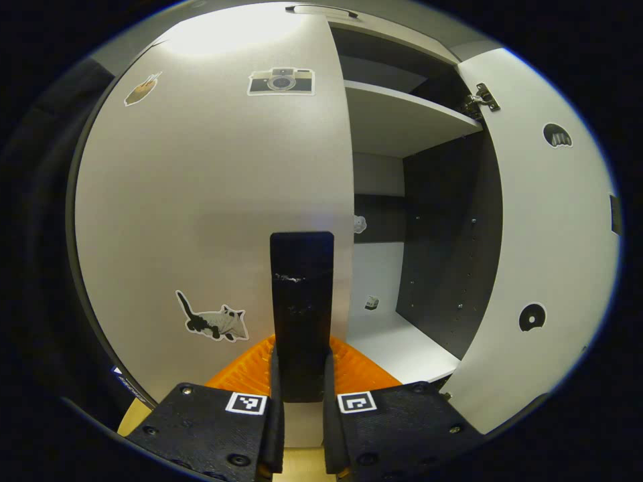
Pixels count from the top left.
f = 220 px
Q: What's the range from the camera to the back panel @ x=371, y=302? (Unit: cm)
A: It's about 47.8 cm away.
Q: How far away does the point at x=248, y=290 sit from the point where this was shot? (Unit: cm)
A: Roughly 13.2 cm from the viewpoint.
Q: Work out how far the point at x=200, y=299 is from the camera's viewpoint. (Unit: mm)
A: Its depth is about 126 mm.
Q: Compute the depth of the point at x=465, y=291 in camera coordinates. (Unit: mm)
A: Roughly 291 mm from the viewpoint.
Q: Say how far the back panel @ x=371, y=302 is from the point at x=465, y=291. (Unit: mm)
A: I get 236 mm.
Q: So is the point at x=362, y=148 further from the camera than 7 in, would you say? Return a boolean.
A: True
